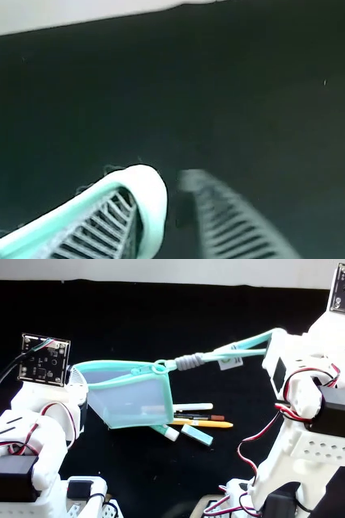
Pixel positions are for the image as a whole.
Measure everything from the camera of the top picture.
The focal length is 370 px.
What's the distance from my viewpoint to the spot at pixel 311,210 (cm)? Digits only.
37.2

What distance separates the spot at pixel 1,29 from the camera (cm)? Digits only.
49.8

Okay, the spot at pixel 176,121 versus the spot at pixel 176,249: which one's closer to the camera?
spot at pixel 176,249

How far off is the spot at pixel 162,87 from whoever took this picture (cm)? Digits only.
45.5

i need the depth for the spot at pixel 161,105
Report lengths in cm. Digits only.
44.3

